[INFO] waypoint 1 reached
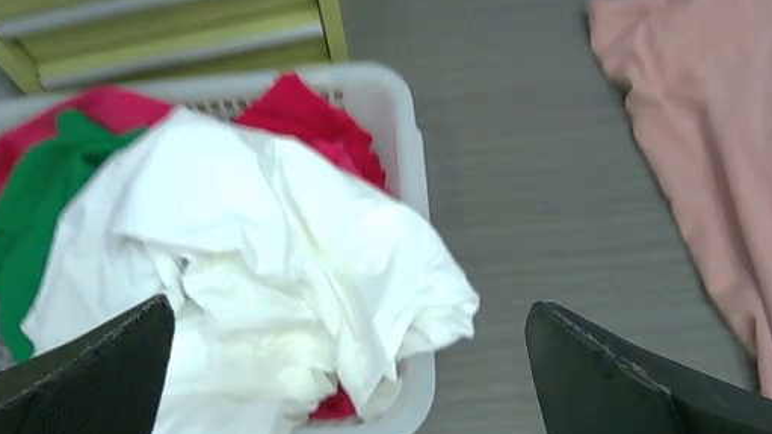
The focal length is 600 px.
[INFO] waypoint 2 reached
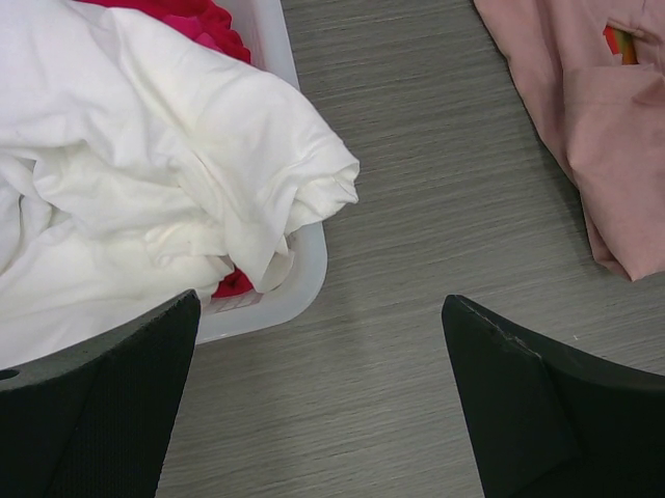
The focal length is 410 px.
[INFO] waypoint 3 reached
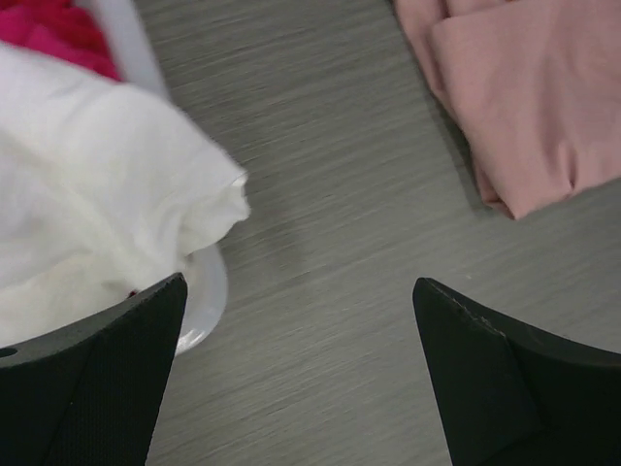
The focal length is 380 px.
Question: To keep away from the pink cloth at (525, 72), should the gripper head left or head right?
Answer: left

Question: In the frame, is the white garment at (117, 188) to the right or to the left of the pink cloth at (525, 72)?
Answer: left

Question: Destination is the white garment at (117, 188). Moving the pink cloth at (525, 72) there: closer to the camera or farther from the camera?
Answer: closer

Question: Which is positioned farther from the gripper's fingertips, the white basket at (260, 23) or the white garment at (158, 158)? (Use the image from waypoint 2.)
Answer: the white basket

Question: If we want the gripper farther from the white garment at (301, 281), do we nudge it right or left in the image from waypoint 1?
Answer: right

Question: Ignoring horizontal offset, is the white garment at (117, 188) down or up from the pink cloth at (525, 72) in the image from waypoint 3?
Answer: down

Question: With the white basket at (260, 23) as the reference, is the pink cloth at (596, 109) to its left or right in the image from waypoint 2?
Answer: right

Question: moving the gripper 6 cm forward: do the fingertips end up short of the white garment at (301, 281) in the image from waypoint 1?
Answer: yes

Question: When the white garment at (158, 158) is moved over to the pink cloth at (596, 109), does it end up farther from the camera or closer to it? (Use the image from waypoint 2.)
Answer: farther

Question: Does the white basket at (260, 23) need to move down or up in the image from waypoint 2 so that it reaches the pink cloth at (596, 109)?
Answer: down

